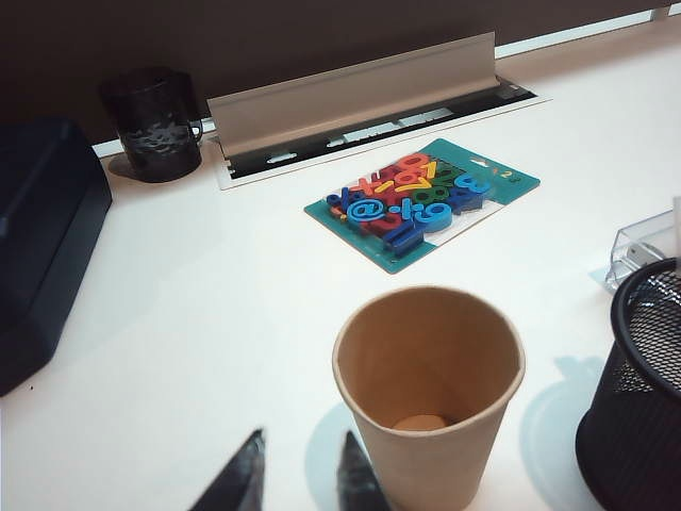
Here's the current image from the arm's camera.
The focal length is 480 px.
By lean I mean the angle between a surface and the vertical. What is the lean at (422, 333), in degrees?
6 deg
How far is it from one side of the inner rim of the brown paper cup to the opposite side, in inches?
2.7 inches
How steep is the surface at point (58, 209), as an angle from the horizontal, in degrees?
86 deg
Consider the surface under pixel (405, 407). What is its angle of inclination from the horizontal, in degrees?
84 deg
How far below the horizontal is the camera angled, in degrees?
39 deg
